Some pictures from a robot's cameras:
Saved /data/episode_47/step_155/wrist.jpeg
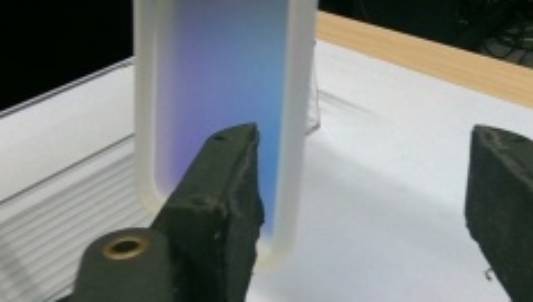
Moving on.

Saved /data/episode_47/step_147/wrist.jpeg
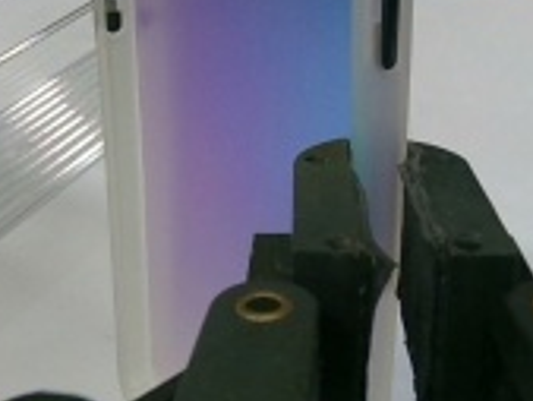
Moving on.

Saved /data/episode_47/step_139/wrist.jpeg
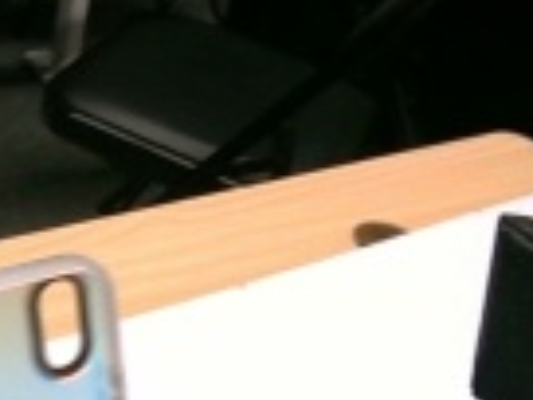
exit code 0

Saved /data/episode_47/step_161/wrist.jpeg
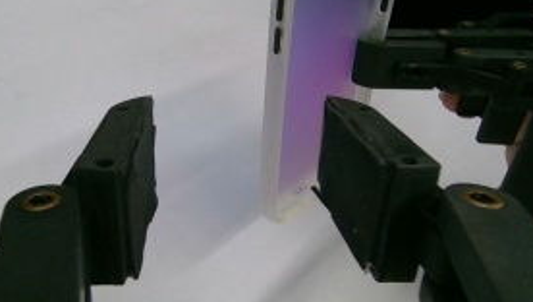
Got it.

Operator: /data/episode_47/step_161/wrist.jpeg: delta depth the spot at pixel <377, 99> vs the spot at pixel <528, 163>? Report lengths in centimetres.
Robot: That's about 21.9 cm.
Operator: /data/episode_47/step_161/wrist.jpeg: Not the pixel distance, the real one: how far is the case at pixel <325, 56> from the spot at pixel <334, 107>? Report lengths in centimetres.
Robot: Best guess: 9.2 cm.
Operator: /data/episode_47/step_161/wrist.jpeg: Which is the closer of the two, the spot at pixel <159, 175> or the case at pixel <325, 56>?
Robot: Going with the case at pixel <325, 56>.
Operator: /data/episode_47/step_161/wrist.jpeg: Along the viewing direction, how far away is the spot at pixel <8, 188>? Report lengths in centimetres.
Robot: Close to 22.7 cm.
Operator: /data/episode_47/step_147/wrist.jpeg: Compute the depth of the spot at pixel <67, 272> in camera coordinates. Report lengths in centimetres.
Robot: Close to 29.6 cm.
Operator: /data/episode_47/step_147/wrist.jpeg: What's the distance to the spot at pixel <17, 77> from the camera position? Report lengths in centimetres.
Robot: Approximately 43.4 cm.
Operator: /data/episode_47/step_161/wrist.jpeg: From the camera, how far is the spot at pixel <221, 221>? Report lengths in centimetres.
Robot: The spot at pixel <221, 221> sits about 27.6 cm away.
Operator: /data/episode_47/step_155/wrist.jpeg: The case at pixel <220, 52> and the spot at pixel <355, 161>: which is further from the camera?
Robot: Looks like the spot at pixel <355, 161>.
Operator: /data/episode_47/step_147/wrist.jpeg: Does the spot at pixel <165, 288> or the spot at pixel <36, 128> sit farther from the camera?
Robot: It would be the spot at pixel <36, 128>.
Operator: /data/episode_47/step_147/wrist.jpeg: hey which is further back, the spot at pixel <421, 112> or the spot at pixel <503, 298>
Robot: Farther: the spot at pixel <421, 112>
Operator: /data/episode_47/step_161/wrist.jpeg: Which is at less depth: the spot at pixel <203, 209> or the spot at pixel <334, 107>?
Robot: The spot at pixel <334, 107>, I think.
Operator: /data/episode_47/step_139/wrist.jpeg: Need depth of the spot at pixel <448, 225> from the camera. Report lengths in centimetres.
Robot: 56.5 cm, roughly.
